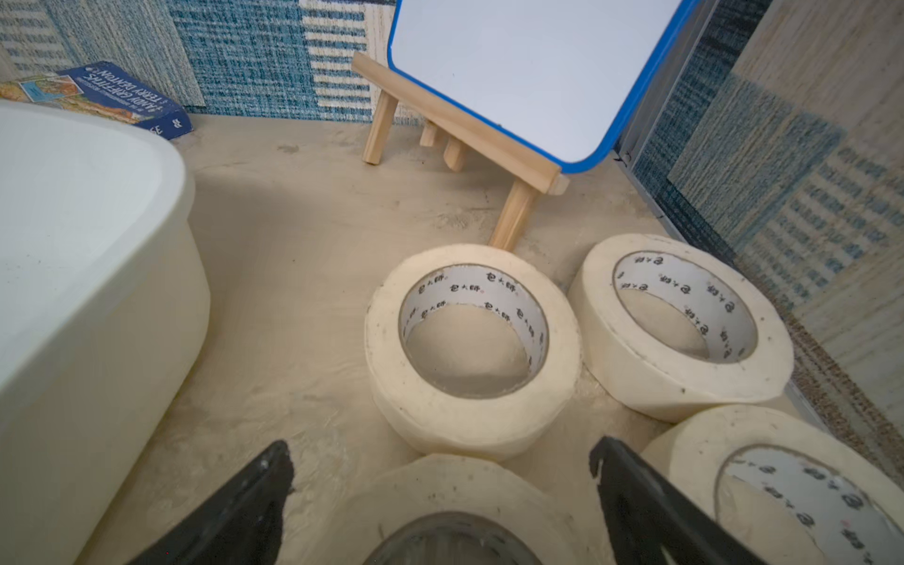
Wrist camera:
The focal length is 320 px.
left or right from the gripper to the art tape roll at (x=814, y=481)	right
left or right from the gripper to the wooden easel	right
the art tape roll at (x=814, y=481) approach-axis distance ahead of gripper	2.8 centimetres
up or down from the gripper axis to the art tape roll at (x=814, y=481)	down
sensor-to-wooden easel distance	17.4 centimetres
